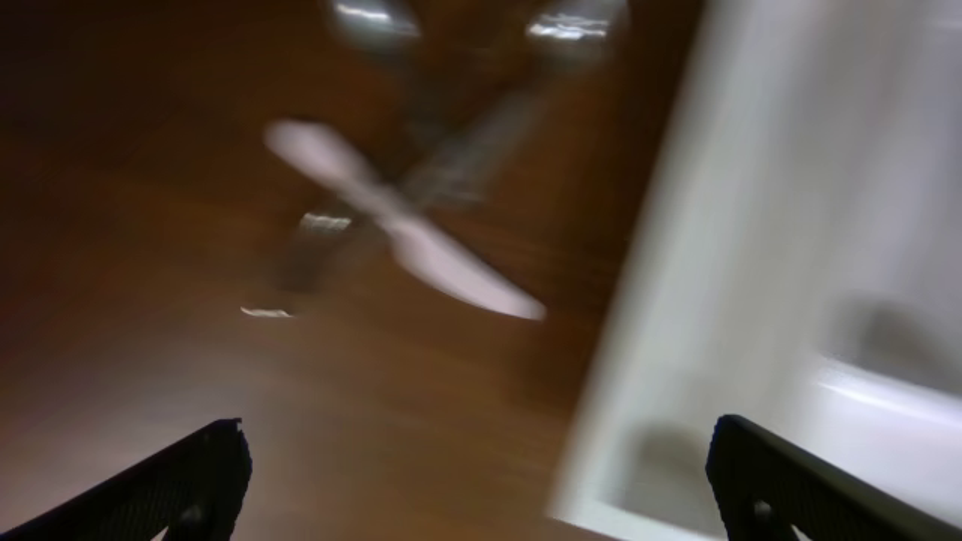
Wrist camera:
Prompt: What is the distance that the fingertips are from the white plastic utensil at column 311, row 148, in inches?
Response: 9.7 inches

